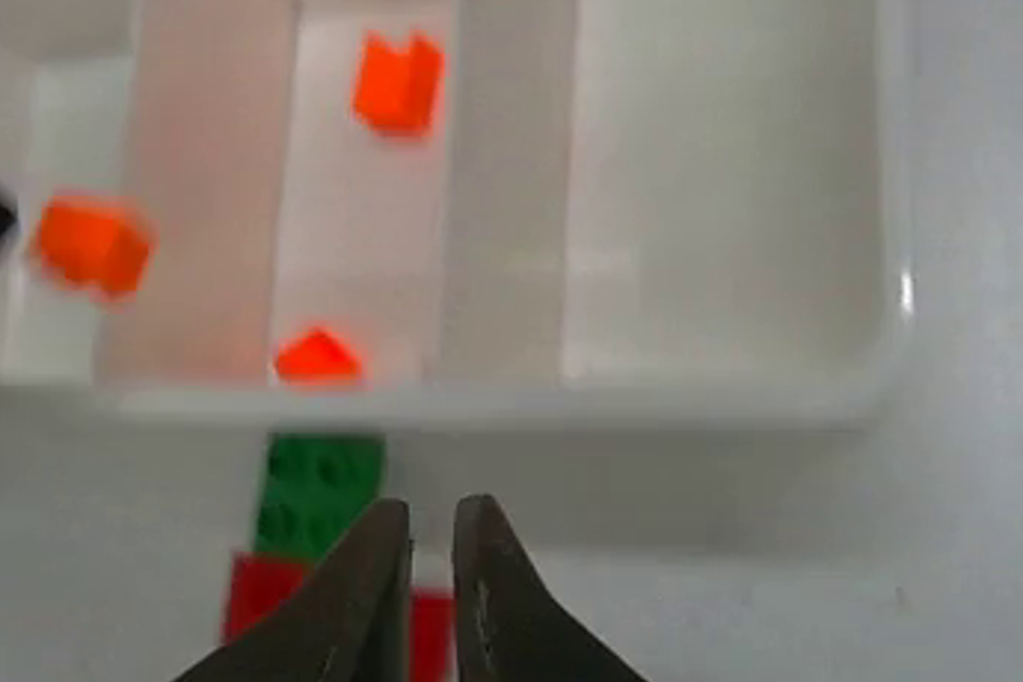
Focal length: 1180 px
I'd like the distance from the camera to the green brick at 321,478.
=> 29.8 cm.
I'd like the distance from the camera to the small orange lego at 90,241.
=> 21.3 cm.
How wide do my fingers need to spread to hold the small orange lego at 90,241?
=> 2.0 cm.
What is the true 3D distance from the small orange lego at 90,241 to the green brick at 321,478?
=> 10.5 cm.
